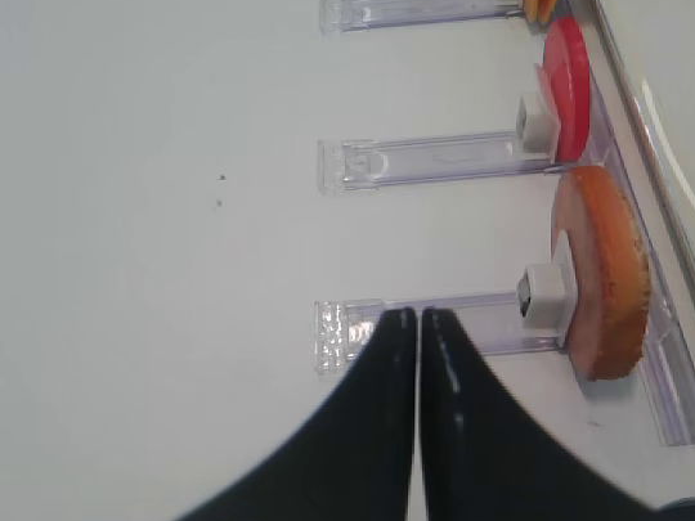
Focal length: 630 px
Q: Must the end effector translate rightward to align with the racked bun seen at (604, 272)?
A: yes
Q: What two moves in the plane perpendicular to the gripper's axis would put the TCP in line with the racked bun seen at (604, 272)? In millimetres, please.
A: Move 77 mm right and 53 mm down.
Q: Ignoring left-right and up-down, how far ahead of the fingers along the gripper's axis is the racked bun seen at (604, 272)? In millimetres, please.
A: Around 120 mm forward.
